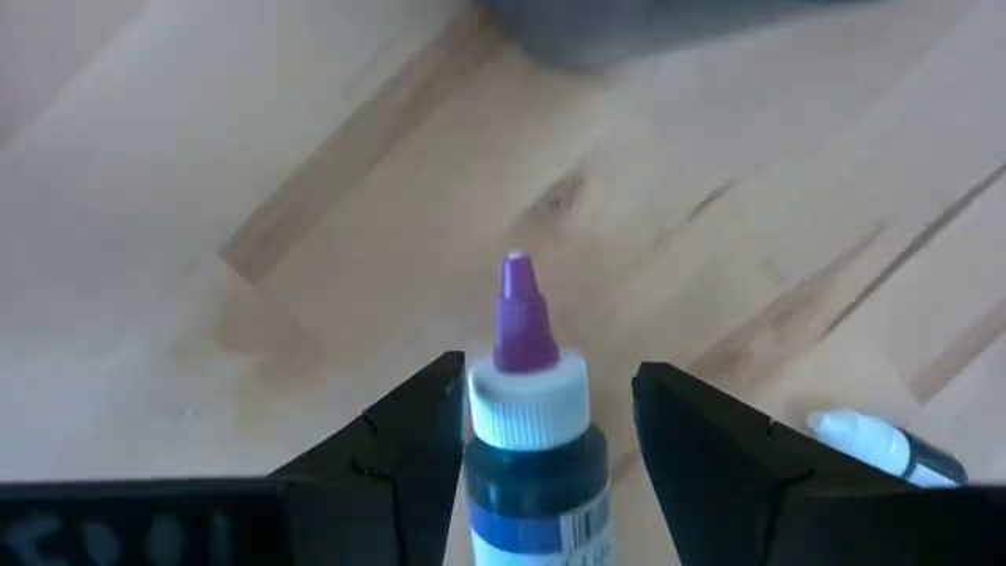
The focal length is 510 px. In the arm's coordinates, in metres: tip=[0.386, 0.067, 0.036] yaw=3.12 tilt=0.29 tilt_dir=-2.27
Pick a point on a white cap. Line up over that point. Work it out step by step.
White cap: pixel (528, 406)
Going straight down, the gripper lands at: (554, 377)
Offset right in the picture: about -0.007 m
Offset up in the picture: about -0.003 m
Picture right, in the arm's axes = (cos(yaw), sin(yaw)) = (cos(3.12), sin(3.12)) = (-1.000, 0.022)
Picture up, in the arm's axes = (-sin(yaw), cos(yaw)) = (-0.022, -1.000)
Move = offset right * picture right + offset up * picture up = -0.007 * (-1.000, 0.022) + (-0.003) * (-0.022, -1.000) = (0.007, 0.003) m
Goal = tip + move = (0.386, 0.067) + (0.007, 0.003) = (0.393, 0.070) m
Length of the move = sqrt(0.007^2 + 0.003^2) = 0.008 m
Lined up already (within 0.02 m)? 0.008 < 0.02, so yes
